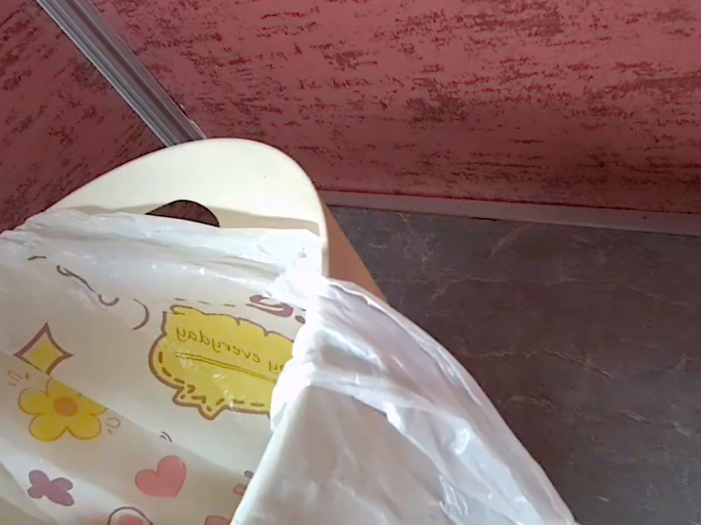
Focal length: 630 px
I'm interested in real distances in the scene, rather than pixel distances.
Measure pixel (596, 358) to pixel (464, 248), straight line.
0.183 metres
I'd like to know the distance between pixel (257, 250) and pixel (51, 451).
0.147 metres
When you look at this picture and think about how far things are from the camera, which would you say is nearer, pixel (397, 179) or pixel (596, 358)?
pixel (596, 358)
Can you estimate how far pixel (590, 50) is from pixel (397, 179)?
0.316 metres
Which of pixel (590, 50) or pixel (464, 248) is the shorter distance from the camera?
pixel (590, 50)
